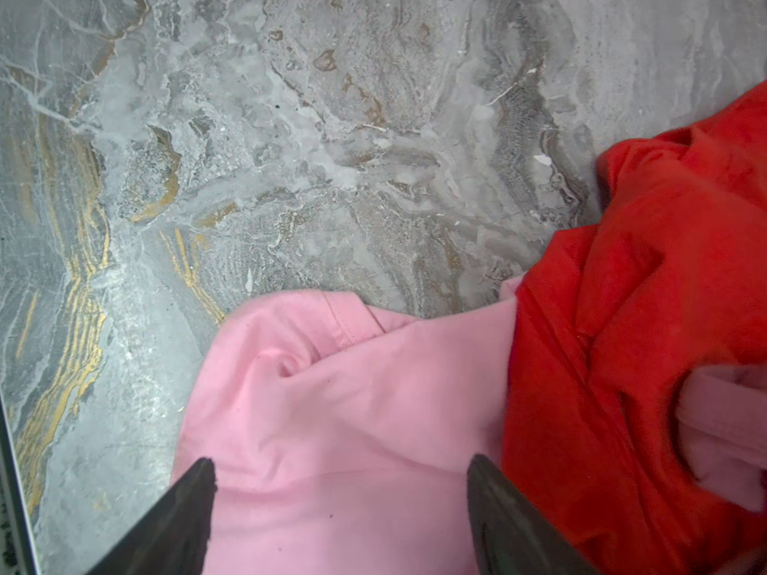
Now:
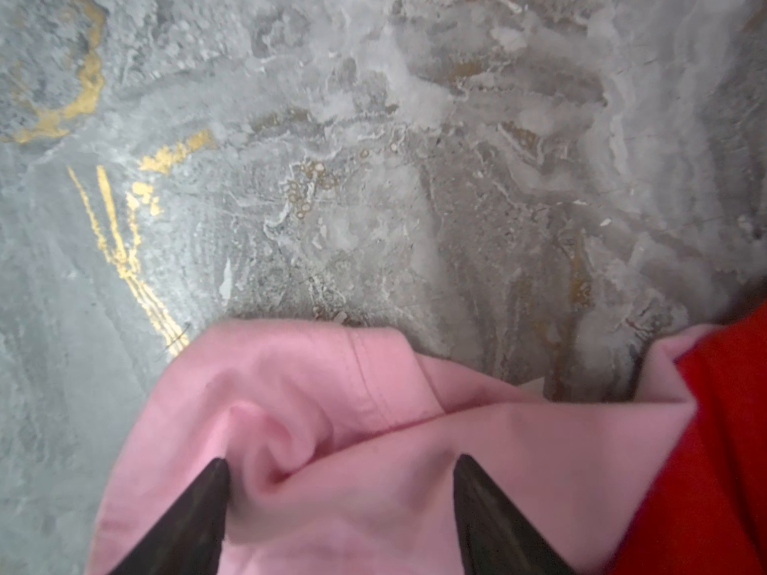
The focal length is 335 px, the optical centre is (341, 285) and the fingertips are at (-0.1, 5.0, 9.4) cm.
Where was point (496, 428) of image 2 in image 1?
[416, 333]
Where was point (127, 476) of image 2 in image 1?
[199, 401]
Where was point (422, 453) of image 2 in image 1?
[374, 353]
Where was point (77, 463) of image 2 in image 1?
[160, 410]
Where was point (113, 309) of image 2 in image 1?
[183, 305]
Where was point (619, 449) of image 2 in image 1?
[485, 333]
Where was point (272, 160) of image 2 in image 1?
[269, 213]
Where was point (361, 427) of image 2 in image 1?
[336, 348]
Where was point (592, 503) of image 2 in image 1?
[478, 366]
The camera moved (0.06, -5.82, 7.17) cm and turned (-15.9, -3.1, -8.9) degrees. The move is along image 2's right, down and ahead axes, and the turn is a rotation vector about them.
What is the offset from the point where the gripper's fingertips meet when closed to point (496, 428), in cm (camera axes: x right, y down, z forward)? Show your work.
In image 1: (416, 333)
Lens distortion: small
Corrected for the turn = (416, 333) rotated by (15.9, 3.1, 8.9) degrees = (434, 252)
Parallax in y = 252 − 428 = -176 px
Pixels from centre = 252 − 285 = -33 px
Depth = (focal length × move down − pixels from centre × move ahead) ÷ parallax = (335 × (-5.82) − (-33) × 7.17) ÷ (-176) = (-1949.7 − (-236.61)) ÷ (-176) = -1713.09 ÷ (-176) = 9.7 cm
Right of the camera ≈ 4.5 cm
Down from the camera ≈ 3.9 cm
Offset = (right, down, depth) − fingertips = (4.5, 3.9, 9.7) − (-0.1, 5.0, 9.4) = (4.6, -1.1, 0.3) cm
Would the fingertips close on that exact spot? maybe
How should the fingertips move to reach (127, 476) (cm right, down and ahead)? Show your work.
In image 1: (199, 401)
Lens distortion: small
Corrected for the turn = (199, 401) rotated by (15.9, 3.1, 8.9) degrees = (218, 283)
Parallax in y = 283 − 476 = -193 px
Pixels from centre = 283 − 285 = -2 px
Depth = (focal length × move down − pixels from centre × move ahead) ÷ parallax = (335 × (-5.82) − (-2) × 7.17) ÷ (-193) = (-1949.7 − (-14.34)) ÷ (-193) = -1935.36 ÷ (-193) = 10.0 cm
Right of the camera ≈ -6.4 cm
Down from the camera ≈ 5.3 cm
Offset = (right, down, depth) − fingertips = (-6.4, 5.3, 10.0) − (-0.1, 5.0, 9.4) = (-6.3, 0.3, 0.6) cm
Would the fingertips close on that exact spot? no
